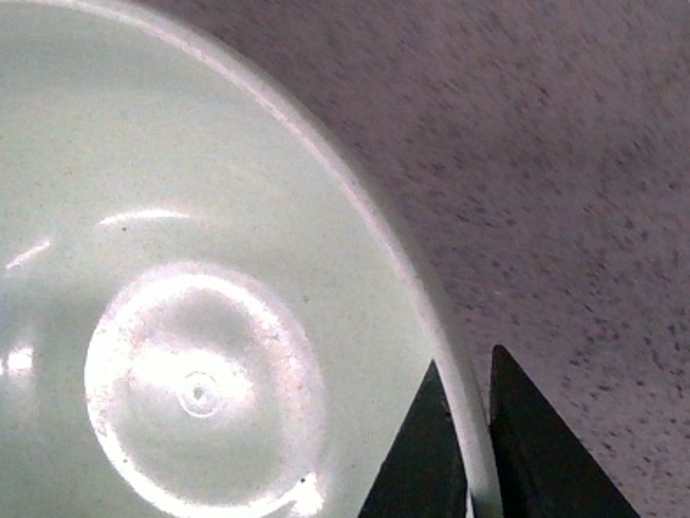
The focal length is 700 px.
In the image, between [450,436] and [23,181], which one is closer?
[450,436]

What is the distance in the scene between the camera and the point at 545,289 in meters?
0.238

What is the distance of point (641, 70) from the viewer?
23.9cm

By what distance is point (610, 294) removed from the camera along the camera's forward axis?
23.2 centimetres

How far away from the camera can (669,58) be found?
237 mm

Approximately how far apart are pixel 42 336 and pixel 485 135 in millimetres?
163

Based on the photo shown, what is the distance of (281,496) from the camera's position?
0.478 feet

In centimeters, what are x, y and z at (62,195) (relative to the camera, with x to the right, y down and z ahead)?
(-5.6, -1.3, 14.1)

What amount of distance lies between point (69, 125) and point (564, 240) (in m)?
0.169

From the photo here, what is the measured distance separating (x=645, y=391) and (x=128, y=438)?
160mm

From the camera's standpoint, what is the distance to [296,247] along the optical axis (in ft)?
0.426

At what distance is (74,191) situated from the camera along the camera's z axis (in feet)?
0.461

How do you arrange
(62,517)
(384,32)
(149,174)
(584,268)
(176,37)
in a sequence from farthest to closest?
(384,32) > (584,268) > (62,517) > (149,174) > (176,37)

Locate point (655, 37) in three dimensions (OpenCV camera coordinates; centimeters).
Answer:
(11.2, -8.0, 23.9)

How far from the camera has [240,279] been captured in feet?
0.465

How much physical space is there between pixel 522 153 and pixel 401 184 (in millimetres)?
46

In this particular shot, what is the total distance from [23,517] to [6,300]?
46 millimetres

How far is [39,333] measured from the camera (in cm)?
15.6

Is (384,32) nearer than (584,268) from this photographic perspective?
No

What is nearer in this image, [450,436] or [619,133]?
[450,436]

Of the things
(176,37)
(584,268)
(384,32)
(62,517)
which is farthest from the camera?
(384,32)

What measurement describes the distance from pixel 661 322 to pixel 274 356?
0.145 metres

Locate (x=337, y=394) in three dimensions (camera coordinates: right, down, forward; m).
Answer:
(-0.001, 0.026, 0.137)
